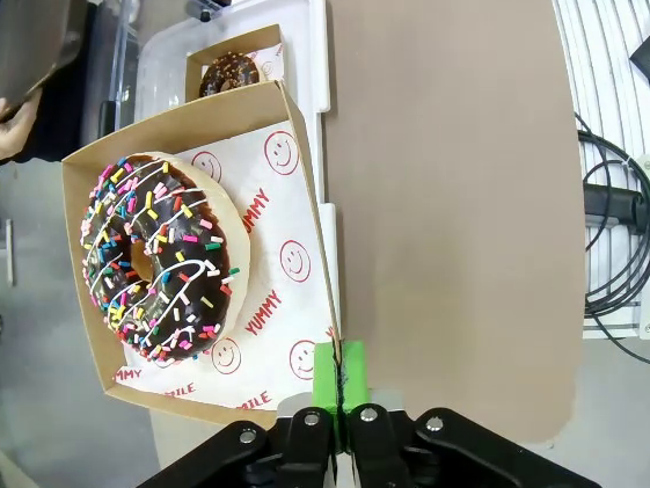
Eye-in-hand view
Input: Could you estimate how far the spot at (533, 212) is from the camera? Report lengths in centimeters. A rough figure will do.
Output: about 37 cm
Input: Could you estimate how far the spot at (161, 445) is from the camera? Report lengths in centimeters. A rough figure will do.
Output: about 187 cm
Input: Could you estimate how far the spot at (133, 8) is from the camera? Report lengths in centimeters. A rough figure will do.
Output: about 35 cm
